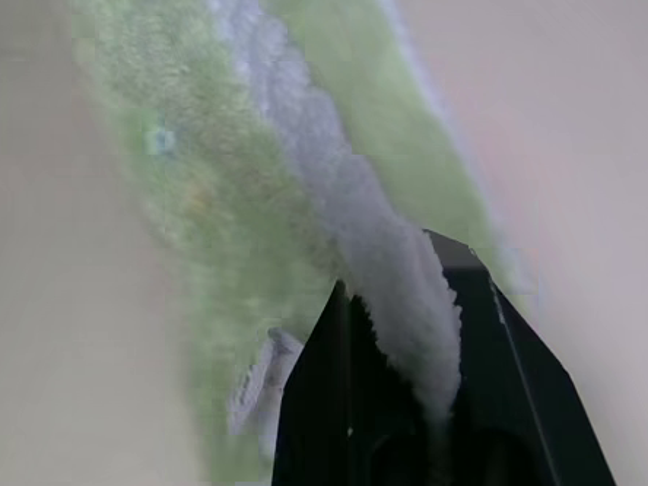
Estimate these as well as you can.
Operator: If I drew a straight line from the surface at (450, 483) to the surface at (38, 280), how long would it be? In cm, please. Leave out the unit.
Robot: 11.9
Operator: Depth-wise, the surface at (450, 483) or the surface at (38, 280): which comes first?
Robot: surface at (450, 483)
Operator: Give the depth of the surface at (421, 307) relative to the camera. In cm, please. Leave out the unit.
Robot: 6.4
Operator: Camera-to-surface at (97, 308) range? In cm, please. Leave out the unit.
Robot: 14.5
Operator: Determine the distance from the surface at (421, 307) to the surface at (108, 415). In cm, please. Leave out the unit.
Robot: 10.0
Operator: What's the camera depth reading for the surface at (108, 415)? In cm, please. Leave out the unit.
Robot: 13.7
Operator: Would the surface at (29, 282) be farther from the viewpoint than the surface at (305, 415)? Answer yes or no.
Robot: yes
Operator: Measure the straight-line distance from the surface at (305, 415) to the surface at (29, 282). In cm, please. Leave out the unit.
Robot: 11.0
